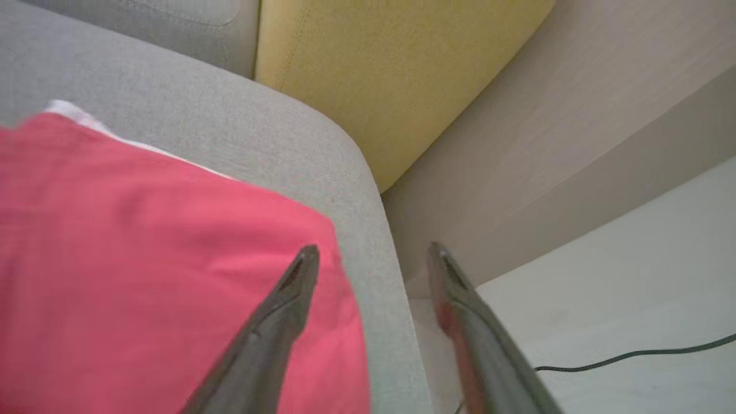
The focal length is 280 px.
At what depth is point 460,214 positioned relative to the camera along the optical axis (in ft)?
1.599

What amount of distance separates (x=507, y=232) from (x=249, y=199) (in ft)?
1.328

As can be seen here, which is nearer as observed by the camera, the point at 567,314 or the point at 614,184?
the point at 614,184

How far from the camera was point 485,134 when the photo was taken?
458 millimetres

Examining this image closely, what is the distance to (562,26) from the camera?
0.374 meters

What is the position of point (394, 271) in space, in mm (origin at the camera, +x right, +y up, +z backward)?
(23, -37, -258)

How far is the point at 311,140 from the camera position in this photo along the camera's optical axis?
28.5 centimetres

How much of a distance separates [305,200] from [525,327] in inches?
23.37

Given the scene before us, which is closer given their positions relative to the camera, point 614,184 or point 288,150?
point 288,150

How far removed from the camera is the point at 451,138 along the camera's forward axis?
0.514 metres

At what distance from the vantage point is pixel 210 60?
36.1cm

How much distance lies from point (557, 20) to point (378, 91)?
270 millimetres

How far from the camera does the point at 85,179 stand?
144 mm

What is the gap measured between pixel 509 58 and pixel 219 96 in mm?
367

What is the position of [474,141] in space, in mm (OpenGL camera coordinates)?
(178, 149, -474)

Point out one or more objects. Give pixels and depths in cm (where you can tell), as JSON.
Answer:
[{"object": "pale floor", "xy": [604, 276], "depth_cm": 50.4}, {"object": "red garment", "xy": [143, 259], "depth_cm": 14.2}, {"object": "thin black cable", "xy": [633, 353]}]

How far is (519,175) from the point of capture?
0.407 meters

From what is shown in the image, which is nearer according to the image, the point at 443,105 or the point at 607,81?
the point at 607,81
